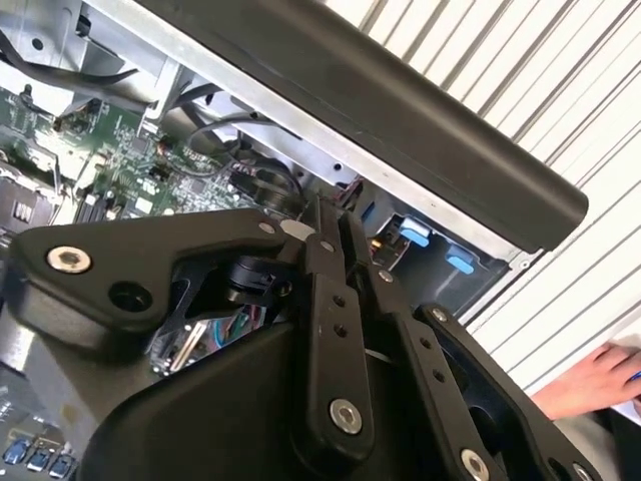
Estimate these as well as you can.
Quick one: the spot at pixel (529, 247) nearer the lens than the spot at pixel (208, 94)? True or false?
true
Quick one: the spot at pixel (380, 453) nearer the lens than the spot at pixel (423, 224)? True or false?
true
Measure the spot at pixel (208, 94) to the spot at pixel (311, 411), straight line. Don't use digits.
twenty-two centimetres
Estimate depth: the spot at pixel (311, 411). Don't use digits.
six centimetres
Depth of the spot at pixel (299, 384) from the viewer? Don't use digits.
seven centimetres
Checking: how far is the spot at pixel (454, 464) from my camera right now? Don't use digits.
seven centimetres
